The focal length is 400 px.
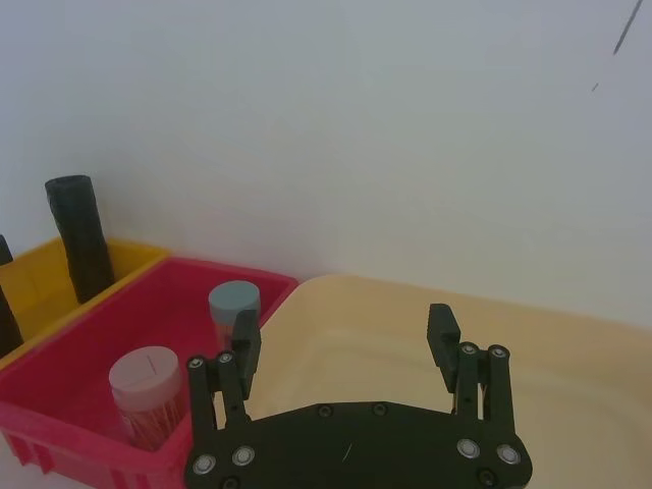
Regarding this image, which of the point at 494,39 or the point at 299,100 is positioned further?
the point at 299,100

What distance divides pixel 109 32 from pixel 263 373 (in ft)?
1.284

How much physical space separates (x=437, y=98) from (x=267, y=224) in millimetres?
228

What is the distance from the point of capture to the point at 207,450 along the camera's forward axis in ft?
0.345

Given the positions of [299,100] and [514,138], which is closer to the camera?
[514,138]

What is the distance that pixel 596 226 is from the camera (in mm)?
328

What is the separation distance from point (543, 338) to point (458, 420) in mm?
330

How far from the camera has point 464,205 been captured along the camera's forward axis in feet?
1.203

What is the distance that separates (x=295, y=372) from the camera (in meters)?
0.417

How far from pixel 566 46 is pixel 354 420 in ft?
0.988

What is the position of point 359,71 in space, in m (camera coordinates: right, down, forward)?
(0.027, -0.152, 0.351)

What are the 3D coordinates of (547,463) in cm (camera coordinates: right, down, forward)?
(17.3, 17.2, 31.1)

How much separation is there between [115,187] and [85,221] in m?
0.063

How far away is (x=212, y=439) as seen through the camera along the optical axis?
0.109m

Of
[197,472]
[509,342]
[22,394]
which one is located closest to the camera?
[197,472]

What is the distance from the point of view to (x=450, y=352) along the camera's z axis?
152 millimetres

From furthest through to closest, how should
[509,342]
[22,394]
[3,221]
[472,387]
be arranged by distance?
[3,221]
[509,342]
[22,394]
[472,387]

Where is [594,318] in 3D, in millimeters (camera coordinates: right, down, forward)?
(244, 68, 363)

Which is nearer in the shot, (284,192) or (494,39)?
(494,39)

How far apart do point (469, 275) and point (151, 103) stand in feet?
1.280

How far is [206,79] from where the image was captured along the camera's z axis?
409 mm

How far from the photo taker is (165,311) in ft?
1.621

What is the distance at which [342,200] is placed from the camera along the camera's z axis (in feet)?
1.352
